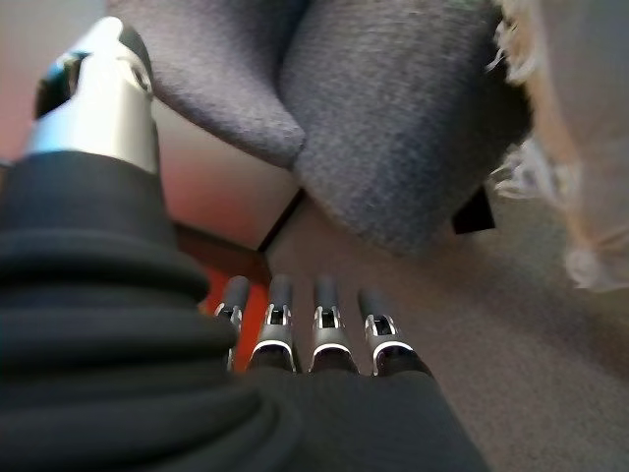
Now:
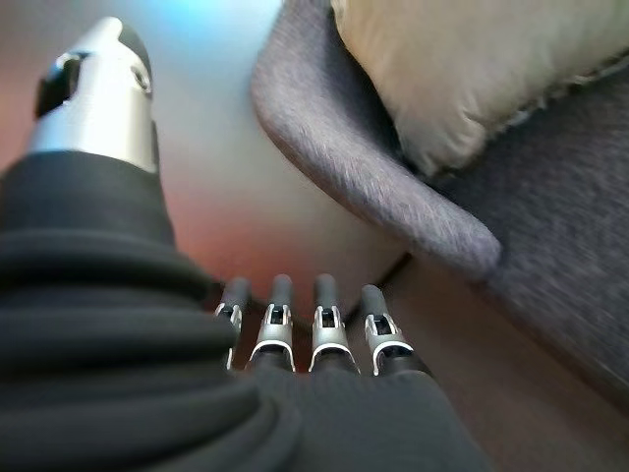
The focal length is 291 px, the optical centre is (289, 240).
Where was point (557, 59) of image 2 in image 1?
out of view
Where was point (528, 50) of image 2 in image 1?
out of view
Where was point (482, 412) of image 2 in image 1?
[322, 263]
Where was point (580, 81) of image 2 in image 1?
out of view
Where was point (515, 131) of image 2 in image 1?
out of view
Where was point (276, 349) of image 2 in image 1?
on the gripper
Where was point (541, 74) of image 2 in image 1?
out of view
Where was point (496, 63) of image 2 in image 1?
out of view
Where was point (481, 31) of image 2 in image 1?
out of view
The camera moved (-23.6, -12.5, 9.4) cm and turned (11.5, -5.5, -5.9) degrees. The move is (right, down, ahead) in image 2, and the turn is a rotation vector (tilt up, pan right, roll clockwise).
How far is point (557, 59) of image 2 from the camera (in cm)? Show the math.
In image 1: out of view, so can't triangulate
Estimated depth ≈ 34.1 cm
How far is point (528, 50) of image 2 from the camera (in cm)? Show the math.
In image 1: out of view, so can't triangulate
Estimated depth ≈ 34.4 cm
